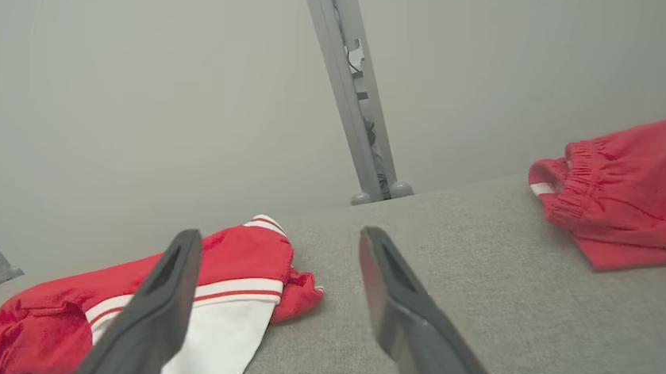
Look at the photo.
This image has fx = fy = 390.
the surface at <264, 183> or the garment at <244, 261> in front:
garment at <244, 261>
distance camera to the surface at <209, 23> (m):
0.63
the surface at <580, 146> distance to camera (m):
0.33
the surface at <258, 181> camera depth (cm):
75
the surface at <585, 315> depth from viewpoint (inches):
9
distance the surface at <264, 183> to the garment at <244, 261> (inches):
18
